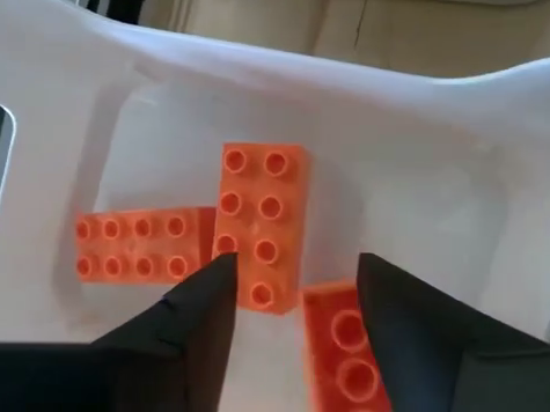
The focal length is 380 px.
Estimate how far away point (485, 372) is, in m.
0.055
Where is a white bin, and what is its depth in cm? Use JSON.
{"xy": [476, 168], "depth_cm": 13.6}
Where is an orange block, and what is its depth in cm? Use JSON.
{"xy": [144, 245], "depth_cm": 15.5}
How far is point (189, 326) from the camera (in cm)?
6.4
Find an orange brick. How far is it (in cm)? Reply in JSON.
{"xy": [344, 381], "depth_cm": 12.3}
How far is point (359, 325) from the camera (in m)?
0.123
